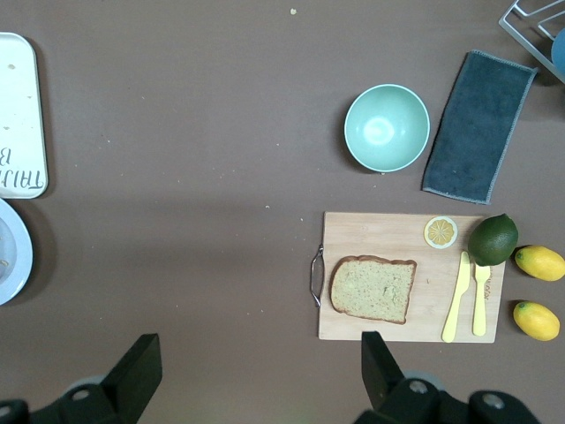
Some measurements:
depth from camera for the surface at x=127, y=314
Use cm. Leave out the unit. 62.5
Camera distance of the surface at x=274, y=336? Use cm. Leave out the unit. 63.3
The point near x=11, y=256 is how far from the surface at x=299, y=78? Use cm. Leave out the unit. 58.0
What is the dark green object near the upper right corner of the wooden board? It looks like an avocado.
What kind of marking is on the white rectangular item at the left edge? It has dark printed lettering near its lower end.
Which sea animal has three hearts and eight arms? An octopus
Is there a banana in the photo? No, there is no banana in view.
